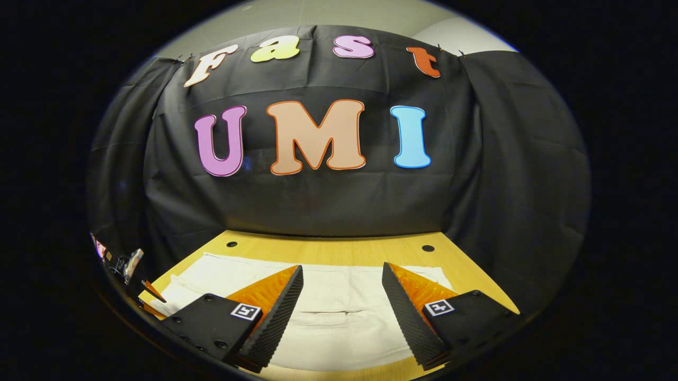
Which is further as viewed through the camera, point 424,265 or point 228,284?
point 424,265

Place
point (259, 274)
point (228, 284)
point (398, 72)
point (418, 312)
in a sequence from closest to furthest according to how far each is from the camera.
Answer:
point (418, 312) < point (228, 284) < point (259, 274) < point (398, 72)

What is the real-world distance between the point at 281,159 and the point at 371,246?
51.4 cm

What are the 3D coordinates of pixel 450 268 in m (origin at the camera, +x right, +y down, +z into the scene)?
(0.384, 0.286, 0.442)

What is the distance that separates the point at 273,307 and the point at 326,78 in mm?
730

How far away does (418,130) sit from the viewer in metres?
0.598

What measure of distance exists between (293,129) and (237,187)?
33.6 centimetres

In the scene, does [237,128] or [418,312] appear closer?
[418,312]

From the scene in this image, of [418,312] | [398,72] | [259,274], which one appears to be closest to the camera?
[418,312]

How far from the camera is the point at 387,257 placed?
570 millimetres

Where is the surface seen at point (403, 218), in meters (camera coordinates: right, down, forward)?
(0.276, 0.114, 0.687)

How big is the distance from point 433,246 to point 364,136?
0.573 m

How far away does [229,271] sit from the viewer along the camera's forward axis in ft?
1.413

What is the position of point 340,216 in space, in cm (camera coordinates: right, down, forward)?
(0.7, 9.4, 67.5)

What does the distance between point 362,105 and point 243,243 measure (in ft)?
2.626

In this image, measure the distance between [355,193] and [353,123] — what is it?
30.2cm

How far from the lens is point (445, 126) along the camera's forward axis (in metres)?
0.596

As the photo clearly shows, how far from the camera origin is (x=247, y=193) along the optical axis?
60.7 centimetres

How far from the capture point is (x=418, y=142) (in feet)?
1.997

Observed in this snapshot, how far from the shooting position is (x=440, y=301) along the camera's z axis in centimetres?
7.1

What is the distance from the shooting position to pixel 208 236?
2.091 feet

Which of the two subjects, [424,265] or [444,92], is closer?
[424,265]

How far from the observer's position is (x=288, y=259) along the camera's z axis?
557 mm
